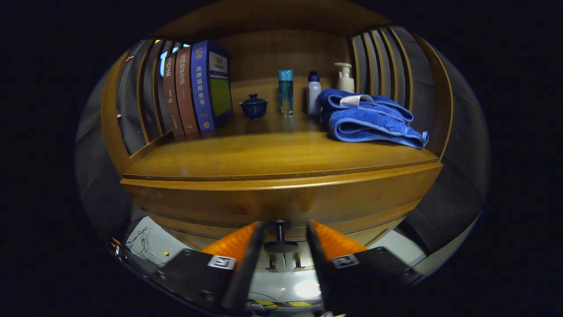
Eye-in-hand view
The camera sees pixel (239, 165) at a depth of 5 inches.
Pixel (351, 175) lies at roughly 5 inches from the camera.
In the real scene, pixel (351, 175) and the table located at (272, 158) are separated by 3 inches, point to point.
Pixel (357, 128) lies at roughly 7 inches from the camera.
Along the camera's viewing axis, the table located at (272, 158) is 6 inches out.
